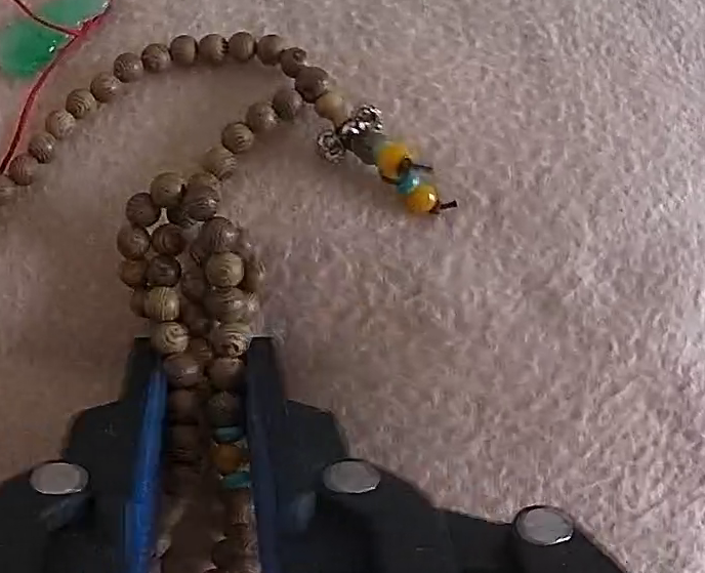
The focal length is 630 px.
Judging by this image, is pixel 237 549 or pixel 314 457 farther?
pixel 237 549

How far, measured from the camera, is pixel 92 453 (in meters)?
0.08

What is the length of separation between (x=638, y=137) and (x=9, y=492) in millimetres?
151

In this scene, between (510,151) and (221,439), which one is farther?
(510,151)

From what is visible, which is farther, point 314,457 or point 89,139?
point 89,139

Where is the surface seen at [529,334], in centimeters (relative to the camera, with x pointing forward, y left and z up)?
(13.2, -3.8, -1.1)

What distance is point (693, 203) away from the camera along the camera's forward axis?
14.4 centimetres

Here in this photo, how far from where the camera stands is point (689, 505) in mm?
132

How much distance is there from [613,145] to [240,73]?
91 mm

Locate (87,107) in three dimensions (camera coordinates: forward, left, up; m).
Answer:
(0.125, 0.057, 0.039)

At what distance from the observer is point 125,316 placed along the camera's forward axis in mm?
121

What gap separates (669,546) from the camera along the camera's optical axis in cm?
12.9

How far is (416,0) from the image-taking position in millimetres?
143

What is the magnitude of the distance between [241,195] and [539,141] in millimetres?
70

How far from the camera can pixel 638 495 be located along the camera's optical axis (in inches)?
5.13

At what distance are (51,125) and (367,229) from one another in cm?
7.2

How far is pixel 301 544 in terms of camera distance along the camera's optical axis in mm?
77

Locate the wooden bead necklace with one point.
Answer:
(187, 252)
